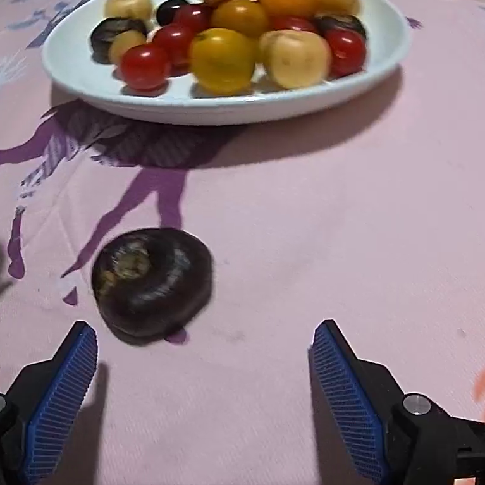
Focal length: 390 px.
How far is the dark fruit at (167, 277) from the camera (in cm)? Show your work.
Physical size ≈ 4.5 cm
Edge pixels: (97, 302), (211, 262)
Size in pixels = sqrt((211 - 97)^2 + (302 - 262)^2) = 121 px
Distance from the camera = focal length * physical size / size in pixels = 390 * 4.5 / 121 = 14.5 cm
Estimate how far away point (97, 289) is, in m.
0.14
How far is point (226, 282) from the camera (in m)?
0.15
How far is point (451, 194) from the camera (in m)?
0.16
